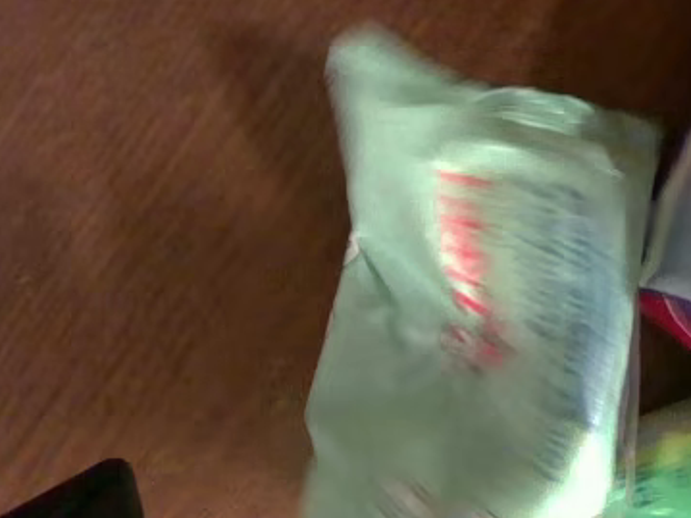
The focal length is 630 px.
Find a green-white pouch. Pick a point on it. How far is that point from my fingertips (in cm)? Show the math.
Where the fingertips would meet: pixel (434, 498), depth ≈ 9.5 cm
Green-white pouch: pixel (464, 403), depth ≈ 14.4 cm
Ahead = object depth - fingertip depth = 14.4 - 9.5 = 4.9 cm
Right of the fingertips ≈ 0.7 cm
Down from the fingertips ≈ -0.4 cm
Total distance = √(ahead² + right² + down²) = √(4.9² + 0.7² + (-0.4)²) = 5.0 cm
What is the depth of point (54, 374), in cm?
16.4
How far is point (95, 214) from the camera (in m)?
0.163
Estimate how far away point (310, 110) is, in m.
0.163
